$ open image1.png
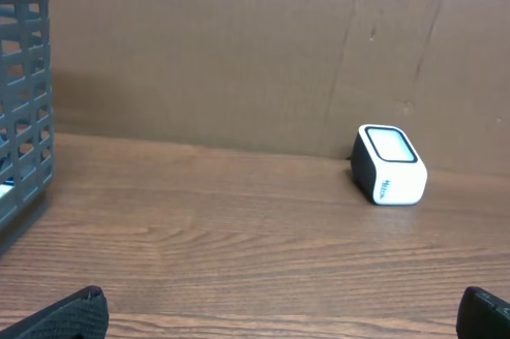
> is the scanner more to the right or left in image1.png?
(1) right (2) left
1
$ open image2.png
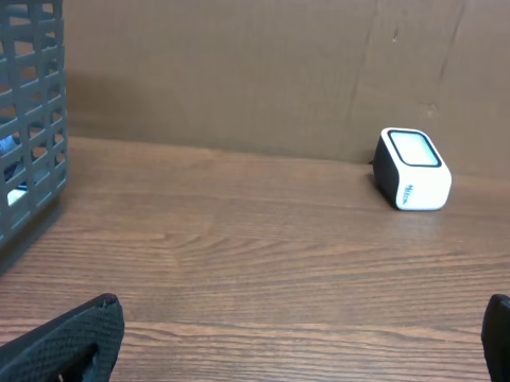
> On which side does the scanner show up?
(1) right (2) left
1
